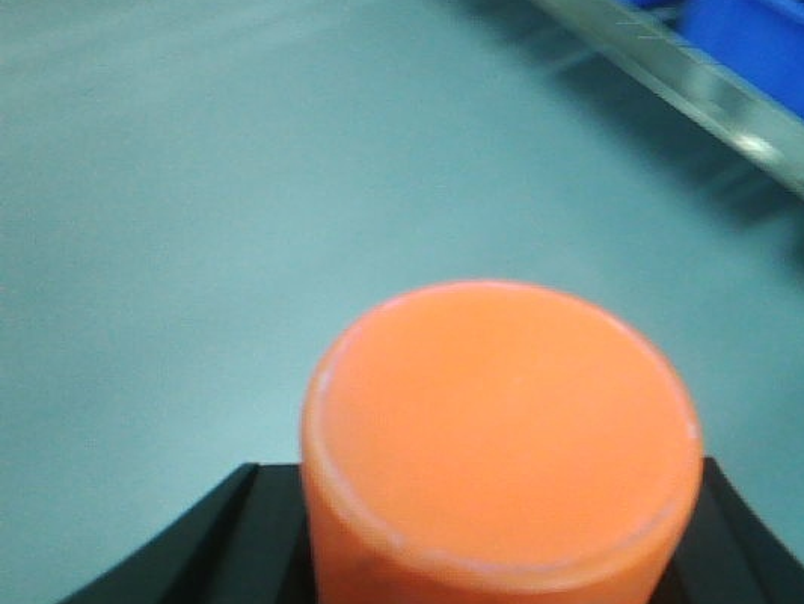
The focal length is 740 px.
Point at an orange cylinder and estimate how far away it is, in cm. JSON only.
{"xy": [501, 441], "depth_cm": 8.2}
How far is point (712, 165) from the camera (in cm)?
174.8
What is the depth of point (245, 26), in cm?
181.0
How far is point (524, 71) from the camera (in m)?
2.115
